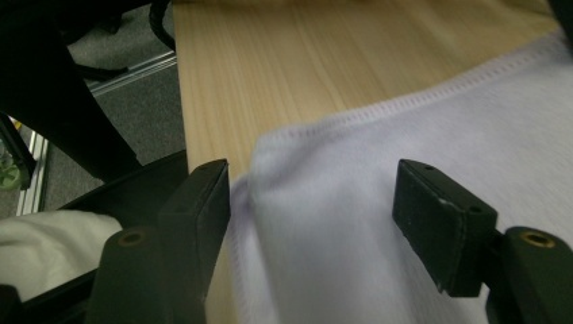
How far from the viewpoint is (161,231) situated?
6.8 centimetres

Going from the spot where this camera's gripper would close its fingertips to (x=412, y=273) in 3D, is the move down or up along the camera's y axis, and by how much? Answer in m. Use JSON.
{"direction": "down", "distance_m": 0.029}

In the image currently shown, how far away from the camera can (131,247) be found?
0.208 feet

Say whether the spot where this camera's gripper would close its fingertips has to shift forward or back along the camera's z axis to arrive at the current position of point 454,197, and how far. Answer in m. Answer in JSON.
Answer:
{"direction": "back", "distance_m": 0.040}

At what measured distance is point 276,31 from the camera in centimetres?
19.1

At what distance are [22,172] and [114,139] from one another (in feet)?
3.757

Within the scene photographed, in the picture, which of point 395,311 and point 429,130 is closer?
point 395,311

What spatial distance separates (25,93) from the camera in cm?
26.3

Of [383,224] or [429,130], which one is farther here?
[429,130]

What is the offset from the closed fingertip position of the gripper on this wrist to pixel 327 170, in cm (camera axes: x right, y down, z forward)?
(0.9, -0.3, 1.7)

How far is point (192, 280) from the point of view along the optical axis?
0.065 metres

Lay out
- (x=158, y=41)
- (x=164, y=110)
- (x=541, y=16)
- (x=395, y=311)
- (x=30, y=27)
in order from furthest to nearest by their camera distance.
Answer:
(x=158, y=41)
(x=164, y=110)
(x=30, y=27)
(x=541, y=16)
(x=395, y=311)

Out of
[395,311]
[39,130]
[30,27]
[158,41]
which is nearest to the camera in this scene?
[395,311]

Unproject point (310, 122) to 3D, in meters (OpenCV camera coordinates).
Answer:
(0.012, -0.020, 0.151)

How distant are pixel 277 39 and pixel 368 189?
4.75 inches

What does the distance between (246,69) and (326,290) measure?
13.4cm

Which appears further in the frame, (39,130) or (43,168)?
(43,168)

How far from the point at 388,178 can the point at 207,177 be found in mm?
68

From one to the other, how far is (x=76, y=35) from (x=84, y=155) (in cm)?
149.7

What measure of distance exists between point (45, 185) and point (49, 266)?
4.006 feet

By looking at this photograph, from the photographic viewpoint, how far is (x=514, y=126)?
130mm

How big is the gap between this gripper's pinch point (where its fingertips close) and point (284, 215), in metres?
0.017

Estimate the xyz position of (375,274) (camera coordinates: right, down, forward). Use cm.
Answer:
(2.9, 3.7, 9.7)

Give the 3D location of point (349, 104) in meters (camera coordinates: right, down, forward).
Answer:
(0.033, -0.030, 0.153)

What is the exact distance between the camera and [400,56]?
161 millimetres

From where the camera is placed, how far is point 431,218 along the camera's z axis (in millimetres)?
78

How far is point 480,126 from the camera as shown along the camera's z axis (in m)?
0.134
